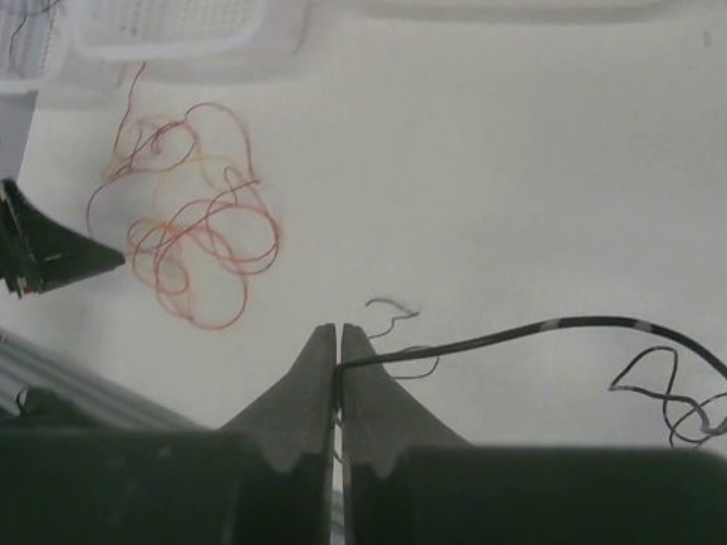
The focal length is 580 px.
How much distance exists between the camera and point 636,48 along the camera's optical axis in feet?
1.457

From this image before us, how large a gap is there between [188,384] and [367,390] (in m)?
0.567

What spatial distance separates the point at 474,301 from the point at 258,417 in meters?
0.414

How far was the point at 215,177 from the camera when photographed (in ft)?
2.070

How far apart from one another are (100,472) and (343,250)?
51.5cm

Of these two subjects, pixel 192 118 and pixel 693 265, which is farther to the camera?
pixel 192 118

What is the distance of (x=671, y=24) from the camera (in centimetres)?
43.4

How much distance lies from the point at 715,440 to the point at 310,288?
0.346m

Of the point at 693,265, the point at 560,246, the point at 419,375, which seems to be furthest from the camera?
the point at 419,375

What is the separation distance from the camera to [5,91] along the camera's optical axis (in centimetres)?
66.2

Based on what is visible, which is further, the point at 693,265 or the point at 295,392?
the point at 693,265

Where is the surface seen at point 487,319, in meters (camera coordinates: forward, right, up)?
(0.477, 0.101, -0.038)

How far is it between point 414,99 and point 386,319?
0.201 meters

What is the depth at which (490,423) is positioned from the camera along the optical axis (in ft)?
1.539

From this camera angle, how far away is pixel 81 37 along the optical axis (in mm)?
600

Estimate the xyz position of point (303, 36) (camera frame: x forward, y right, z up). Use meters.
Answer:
(0.592, -0.063, 0.244)

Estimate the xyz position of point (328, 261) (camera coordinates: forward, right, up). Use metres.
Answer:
(0.553, -0.034, 0.011)

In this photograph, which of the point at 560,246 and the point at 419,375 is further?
the point at 419,375

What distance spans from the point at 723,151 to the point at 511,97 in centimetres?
16.1

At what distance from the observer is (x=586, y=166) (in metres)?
0.453

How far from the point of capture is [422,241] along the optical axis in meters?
0.510

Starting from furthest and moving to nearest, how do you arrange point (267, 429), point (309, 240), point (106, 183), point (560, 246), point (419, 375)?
point (106, 183), point (309, 240), point (419, 375), point (560, 246), point (267, 429)

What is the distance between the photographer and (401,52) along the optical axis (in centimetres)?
53.8
